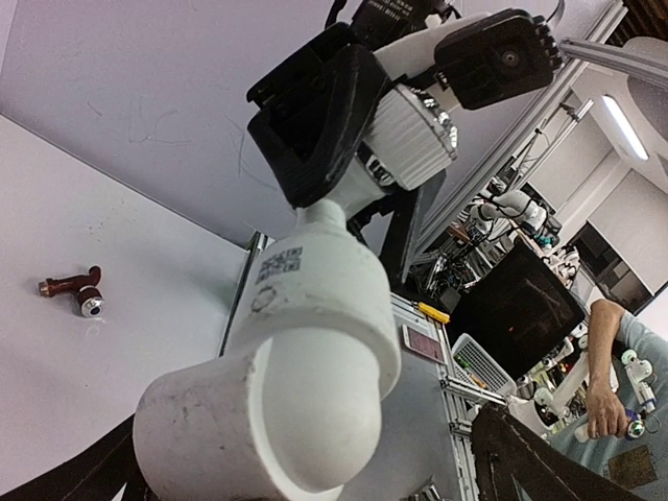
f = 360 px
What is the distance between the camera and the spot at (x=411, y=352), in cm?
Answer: ~79.6 cm
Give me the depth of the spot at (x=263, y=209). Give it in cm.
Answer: ~73.3 cm
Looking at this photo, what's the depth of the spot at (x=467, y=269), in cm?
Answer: ~301.0 cm
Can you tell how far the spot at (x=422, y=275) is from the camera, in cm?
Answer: ~261.6 cm
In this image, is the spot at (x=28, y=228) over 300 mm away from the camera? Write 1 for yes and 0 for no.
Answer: 1
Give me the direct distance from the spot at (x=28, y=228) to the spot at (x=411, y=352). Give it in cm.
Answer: ~82.8 cm
